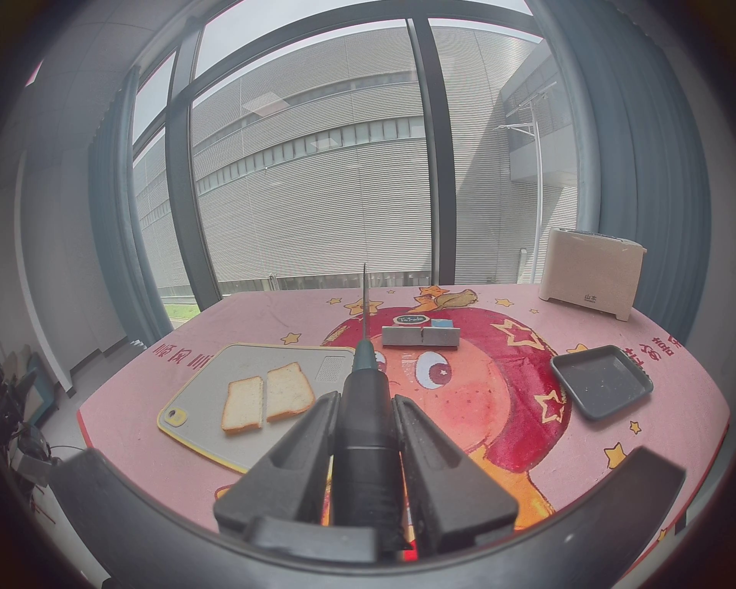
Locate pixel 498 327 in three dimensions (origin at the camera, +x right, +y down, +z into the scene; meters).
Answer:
(0.224, 0.056, 0.303)

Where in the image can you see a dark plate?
(602, 380)

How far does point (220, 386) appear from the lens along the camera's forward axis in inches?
8.92

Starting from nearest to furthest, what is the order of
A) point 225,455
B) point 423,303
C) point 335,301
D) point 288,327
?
point 225,455, point 288,327, point 423,303, point 335,301

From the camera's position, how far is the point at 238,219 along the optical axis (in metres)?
0.976

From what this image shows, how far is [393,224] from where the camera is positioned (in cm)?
86.0

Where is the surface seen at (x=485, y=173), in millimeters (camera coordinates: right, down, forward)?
(495, -512, 681)

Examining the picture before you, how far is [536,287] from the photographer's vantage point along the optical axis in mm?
424

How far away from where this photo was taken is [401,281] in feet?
3.144

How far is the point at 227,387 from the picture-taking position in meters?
0.226

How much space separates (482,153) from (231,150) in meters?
1.253

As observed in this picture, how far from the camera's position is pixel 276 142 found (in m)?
0.771

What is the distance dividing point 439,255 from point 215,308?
2.569 ft

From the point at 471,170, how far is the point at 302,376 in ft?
3.036

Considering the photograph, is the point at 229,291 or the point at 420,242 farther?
the point at 229,291

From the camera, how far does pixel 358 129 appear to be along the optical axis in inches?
27.68

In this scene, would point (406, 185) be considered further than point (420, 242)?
No

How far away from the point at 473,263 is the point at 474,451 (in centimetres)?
85.7
